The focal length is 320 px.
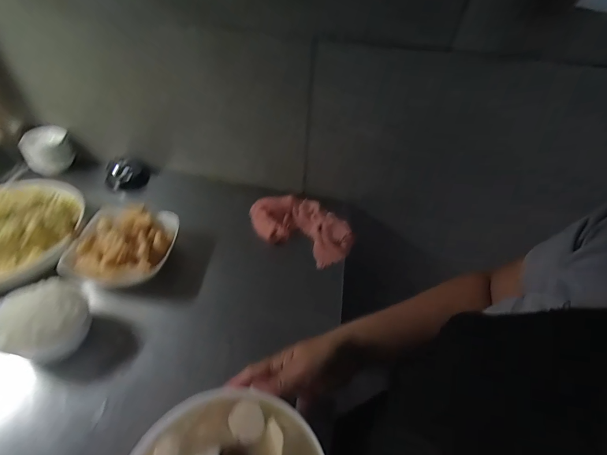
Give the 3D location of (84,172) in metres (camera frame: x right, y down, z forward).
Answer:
(-0.487, -0.123, 0.715)

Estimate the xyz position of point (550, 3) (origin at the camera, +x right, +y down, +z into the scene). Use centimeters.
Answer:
(29.4, -26.8, 38.3)

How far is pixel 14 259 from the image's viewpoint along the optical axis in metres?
0.472

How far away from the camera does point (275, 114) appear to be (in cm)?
65.7

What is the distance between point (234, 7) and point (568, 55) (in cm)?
50.0

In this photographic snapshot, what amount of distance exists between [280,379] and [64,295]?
0.304m

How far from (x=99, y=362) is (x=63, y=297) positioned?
0.310ft

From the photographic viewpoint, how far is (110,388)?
1.301 ft

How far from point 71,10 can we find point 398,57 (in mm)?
542

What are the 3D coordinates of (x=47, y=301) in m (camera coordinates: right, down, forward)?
(-0.319, 0.091, 0.400)

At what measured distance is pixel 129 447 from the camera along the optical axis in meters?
0.370

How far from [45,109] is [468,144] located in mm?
840

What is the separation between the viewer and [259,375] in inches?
13.70

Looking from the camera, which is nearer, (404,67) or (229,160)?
(404,67)

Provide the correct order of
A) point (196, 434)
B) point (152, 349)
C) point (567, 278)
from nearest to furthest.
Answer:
point (567, 278)
point (196, 434)
point (152, 349)

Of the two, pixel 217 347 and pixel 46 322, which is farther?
pixel 217 347

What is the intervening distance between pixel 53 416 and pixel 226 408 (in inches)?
8.63

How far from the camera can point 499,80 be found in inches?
19.60

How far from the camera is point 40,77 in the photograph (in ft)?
2.045

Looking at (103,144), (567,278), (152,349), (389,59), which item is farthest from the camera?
(103,144)

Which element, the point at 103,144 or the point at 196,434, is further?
the point at 103,144

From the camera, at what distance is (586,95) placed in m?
0.496

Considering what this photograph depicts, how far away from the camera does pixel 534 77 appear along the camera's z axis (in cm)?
48.3
